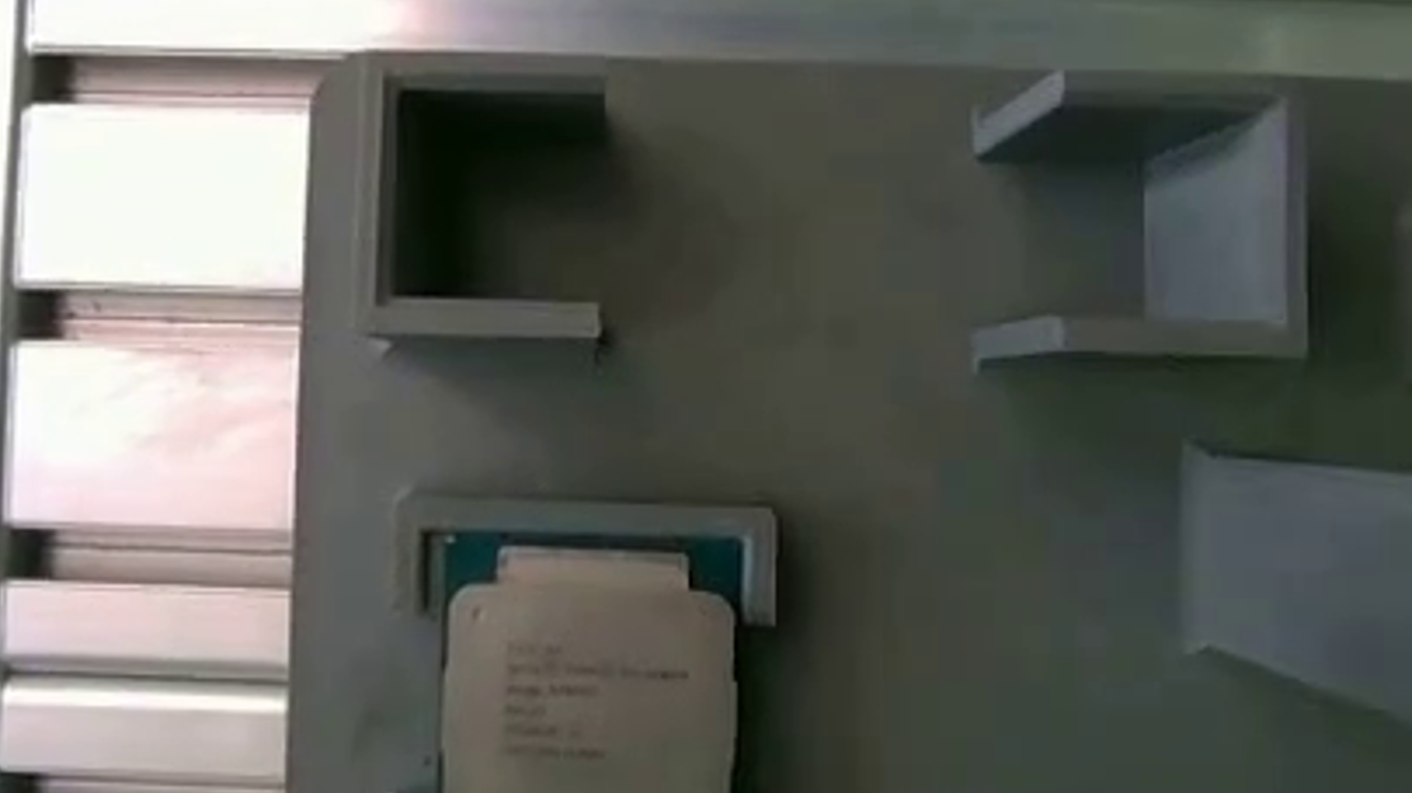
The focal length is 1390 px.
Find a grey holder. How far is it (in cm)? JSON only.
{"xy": [1180, 172], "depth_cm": 20.8}
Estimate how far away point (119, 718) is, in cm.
22.7
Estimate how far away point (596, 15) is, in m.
0.232
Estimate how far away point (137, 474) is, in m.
0.229
